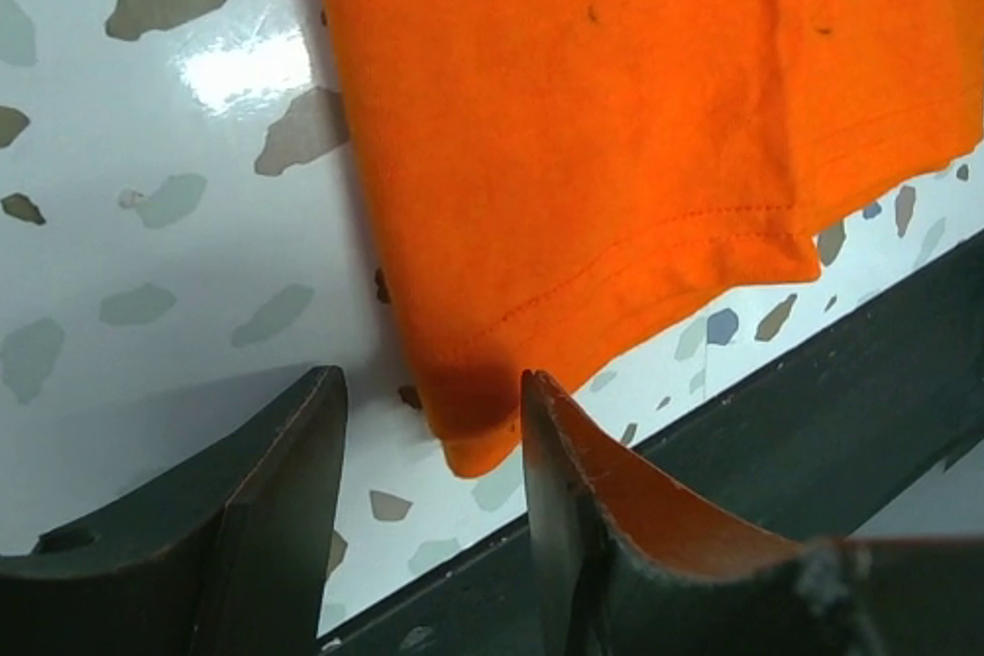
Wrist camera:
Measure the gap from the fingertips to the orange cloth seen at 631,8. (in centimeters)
About 8 cm straight-line.
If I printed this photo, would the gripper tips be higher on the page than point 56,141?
No.
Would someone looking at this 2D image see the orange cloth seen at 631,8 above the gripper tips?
Yes.
